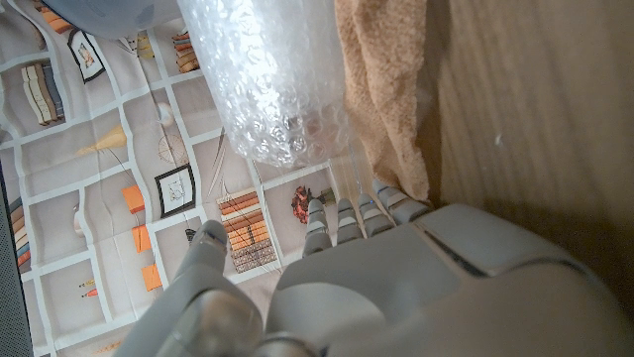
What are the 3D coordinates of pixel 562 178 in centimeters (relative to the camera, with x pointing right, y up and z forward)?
(7.0, 0.1, 6.2)

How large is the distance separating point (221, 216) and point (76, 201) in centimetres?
38.6

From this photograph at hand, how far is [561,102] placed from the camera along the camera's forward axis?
0.058 m

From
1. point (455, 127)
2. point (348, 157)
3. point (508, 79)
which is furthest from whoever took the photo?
point (348, 157)

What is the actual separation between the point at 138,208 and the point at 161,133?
7.64 inches

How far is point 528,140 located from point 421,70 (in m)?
0.061

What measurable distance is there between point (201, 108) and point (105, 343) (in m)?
0.604

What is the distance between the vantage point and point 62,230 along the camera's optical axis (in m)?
0.581

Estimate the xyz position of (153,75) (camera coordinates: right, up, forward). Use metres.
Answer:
(-0.416, 0.259, 0.576)

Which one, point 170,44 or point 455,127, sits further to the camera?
point 170,44

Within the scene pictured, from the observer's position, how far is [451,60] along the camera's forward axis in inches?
3.61

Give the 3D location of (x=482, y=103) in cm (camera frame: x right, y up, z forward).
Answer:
(6.3, 2.7, 8.2)

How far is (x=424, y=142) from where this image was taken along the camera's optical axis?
12.6 cm

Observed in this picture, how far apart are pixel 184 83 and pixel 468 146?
2.209 ft

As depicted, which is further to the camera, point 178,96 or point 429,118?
point 178,96

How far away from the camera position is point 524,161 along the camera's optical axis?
0.071m

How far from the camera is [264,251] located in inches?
22.79

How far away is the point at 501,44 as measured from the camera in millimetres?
69

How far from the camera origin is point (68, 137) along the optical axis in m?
0.601

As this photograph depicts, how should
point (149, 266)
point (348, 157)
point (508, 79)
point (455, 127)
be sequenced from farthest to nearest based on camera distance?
1. point (149, 266)
2. point (348, 157)
3. point (455, 127)
4. point (508, 79)

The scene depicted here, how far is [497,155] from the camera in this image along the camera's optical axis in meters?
0.081

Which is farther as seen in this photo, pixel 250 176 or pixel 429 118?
pixel 250 176

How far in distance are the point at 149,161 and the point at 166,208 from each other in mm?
124
